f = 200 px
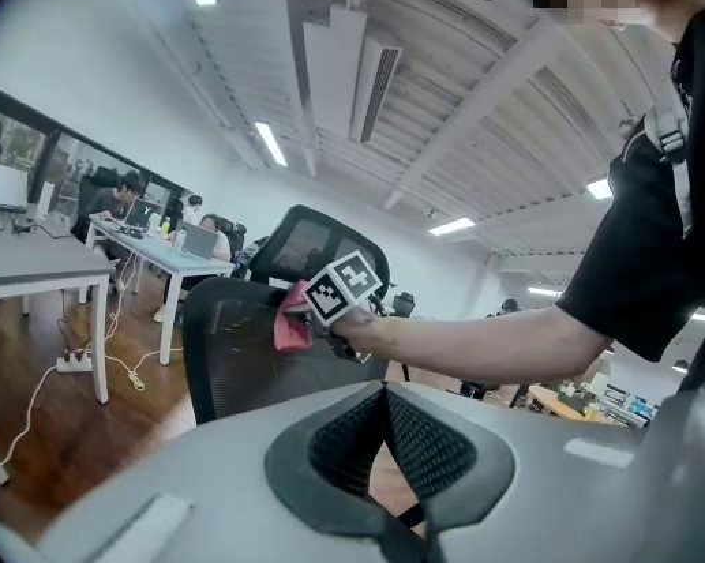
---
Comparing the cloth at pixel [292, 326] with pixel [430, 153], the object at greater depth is pixel [430, 153].
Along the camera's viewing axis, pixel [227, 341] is 29.9 cm out.
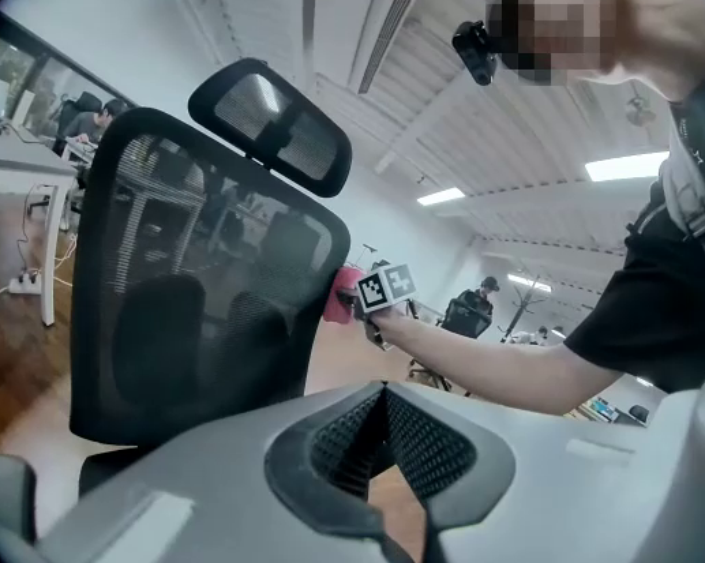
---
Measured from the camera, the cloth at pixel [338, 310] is 46.2 cm away.
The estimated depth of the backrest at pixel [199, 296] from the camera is 27.9 cm.
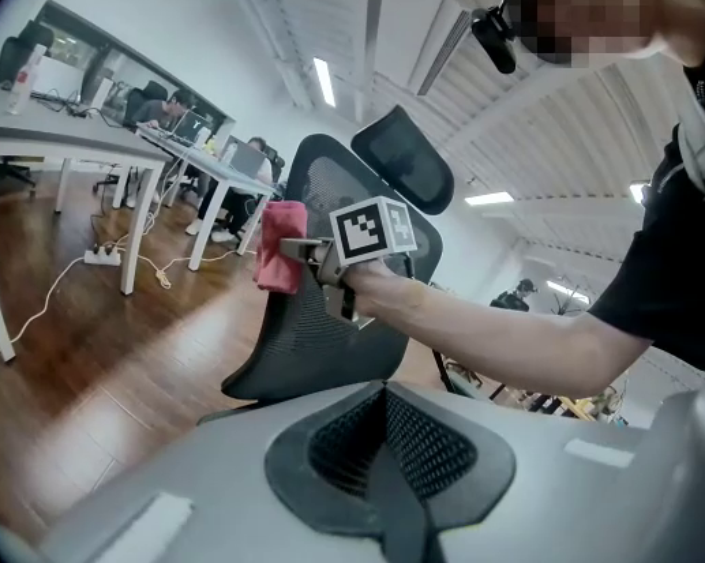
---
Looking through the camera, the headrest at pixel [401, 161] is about 44.0 cm away.
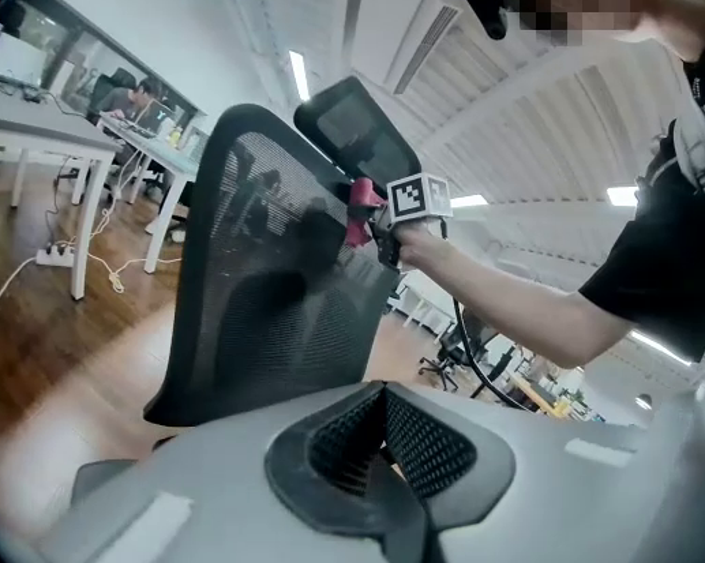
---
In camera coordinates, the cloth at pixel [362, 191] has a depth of 39.2 cm.
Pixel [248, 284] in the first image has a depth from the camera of 33.1 cm.
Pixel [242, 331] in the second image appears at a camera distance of 32.7 cm.
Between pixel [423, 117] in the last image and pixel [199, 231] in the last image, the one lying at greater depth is pixel [423, 117] in the last image.
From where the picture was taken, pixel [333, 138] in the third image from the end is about 37.5 cm away.
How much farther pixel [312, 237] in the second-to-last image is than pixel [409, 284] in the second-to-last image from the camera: 12.7 cm.
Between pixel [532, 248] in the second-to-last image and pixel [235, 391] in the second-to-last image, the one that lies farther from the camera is pixel [532, 248] in the second-to-last image.
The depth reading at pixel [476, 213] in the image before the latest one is 364.6 cm.
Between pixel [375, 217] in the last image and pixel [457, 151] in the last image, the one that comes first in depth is pixel [375, 217] in the last image.
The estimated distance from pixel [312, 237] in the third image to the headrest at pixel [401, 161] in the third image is 28.7 cm.
